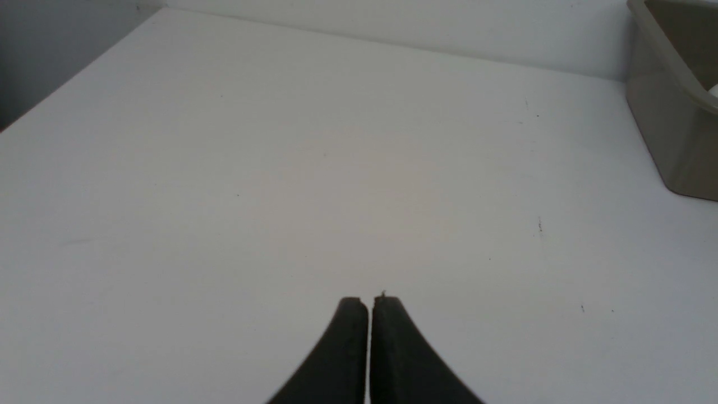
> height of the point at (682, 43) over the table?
2.3 inches
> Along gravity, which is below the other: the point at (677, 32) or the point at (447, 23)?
The point at (447, 23)
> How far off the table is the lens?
9.2 inches
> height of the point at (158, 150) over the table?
0.0 inches
